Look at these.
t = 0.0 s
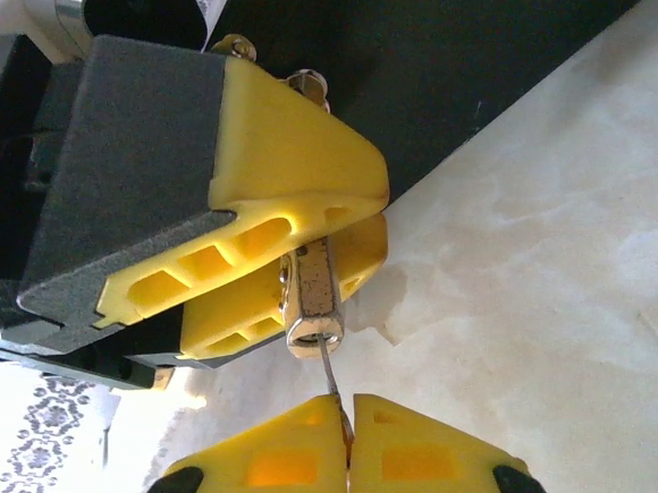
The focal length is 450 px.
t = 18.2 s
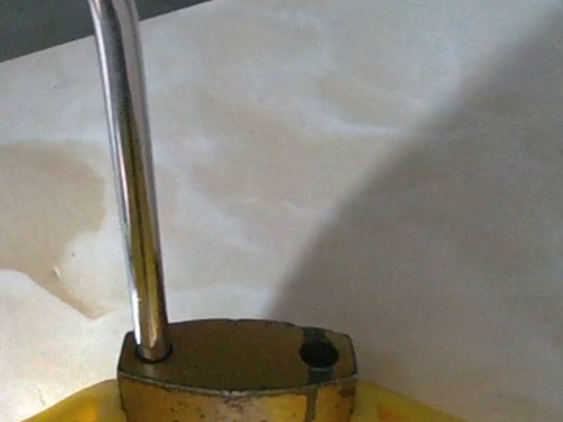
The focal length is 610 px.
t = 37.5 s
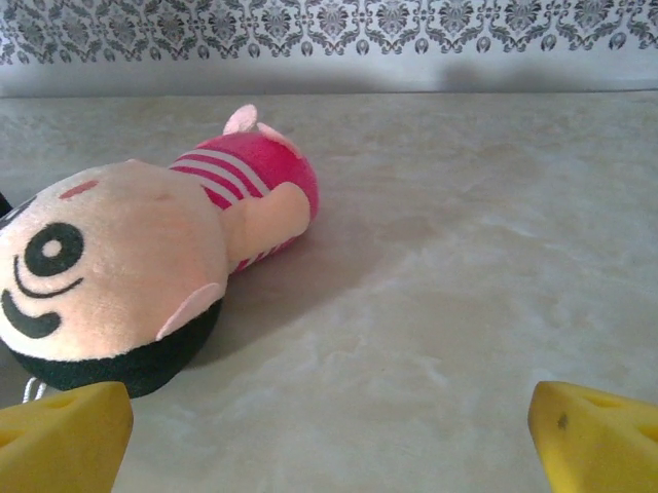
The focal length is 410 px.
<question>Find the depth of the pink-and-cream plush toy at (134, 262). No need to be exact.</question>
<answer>6in.</answer>
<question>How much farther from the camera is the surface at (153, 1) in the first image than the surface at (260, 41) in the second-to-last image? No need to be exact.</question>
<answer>2in.</answer>
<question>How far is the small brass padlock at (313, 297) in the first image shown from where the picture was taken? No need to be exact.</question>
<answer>4in.</answer>
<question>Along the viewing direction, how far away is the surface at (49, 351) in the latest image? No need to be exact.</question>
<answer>5in.</answer>
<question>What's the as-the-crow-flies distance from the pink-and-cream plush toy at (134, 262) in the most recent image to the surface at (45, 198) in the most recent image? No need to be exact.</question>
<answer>2in.</answer>
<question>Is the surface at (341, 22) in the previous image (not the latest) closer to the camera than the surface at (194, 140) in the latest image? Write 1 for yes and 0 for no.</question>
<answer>1</answer>
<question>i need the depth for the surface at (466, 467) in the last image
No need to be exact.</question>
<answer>6in.</answer>
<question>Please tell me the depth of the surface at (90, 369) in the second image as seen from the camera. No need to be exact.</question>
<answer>4in.</answer>
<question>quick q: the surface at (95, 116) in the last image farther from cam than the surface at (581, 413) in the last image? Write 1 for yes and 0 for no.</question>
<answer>1</answer>
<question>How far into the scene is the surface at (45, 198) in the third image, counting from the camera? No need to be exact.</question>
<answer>6in.</answer>
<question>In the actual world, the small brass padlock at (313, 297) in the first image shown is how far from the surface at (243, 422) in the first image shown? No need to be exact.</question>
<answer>7in.</answer>
